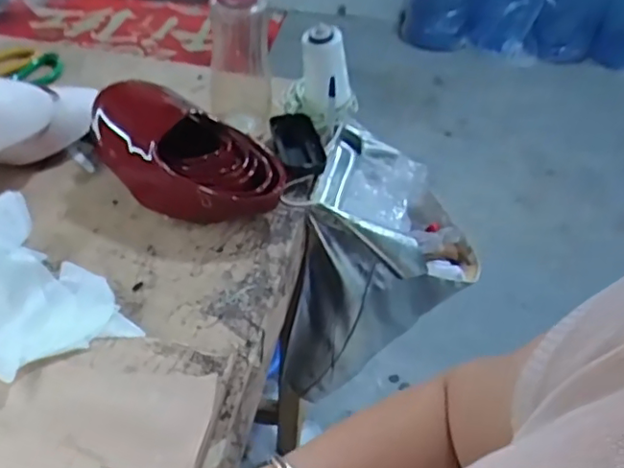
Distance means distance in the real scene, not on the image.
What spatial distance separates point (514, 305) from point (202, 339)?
108.2cm

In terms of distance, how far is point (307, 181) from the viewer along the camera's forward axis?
69.3 centimetres

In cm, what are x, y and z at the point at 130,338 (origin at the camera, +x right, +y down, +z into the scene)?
(-14.9, 8.5, 50.4)

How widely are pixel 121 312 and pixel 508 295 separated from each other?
1111mm

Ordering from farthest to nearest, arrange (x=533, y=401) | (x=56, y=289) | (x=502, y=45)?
(x=502, y=45) > (x=56, y=289) > (x=533, y=401)

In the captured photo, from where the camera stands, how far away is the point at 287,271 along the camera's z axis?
23.80 inches

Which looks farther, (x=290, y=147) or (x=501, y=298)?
(x=501, y=298)

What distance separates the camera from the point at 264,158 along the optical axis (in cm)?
63.5

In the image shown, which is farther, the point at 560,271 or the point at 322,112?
the point at 560,271

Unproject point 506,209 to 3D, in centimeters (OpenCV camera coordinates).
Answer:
(53.1, -6.7, 168.5)

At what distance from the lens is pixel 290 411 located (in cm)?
105.4

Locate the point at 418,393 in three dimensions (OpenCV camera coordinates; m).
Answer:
(0.074, 0.111, 0.430)

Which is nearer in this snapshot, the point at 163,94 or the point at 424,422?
the point at 424,422

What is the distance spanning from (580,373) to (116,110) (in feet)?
1.752

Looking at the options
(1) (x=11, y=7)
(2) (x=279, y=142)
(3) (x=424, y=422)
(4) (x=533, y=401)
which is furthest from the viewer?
(1) (x=11, y=7)

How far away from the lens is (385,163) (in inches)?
31.80

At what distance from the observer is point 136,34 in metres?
2.463

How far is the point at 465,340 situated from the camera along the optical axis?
1421mm

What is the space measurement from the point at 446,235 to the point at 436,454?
0.394 metres

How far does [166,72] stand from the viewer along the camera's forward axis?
836 millimetres

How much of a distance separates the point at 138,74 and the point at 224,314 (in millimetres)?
452

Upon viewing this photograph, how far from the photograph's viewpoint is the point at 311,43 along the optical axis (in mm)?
735

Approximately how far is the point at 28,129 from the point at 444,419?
0.524m
